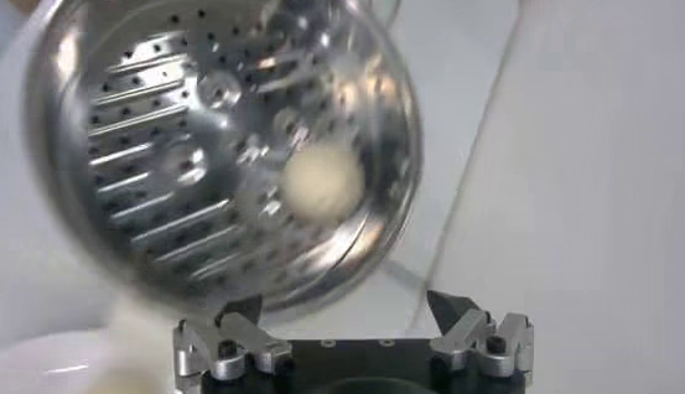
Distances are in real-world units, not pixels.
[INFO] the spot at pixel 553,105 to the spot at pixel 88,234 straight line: 571 mm
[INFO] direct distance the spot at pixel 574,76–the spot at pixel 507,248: 256 mm
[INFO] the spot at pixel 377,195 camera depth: 387 mm
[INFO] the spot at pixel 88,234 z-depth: 284 mm
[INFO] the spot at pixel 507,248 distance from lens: 514 mm
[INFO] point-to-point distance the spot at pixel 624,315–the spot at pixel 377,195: 241 mm
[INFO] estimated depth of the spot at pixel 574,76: 563 mm
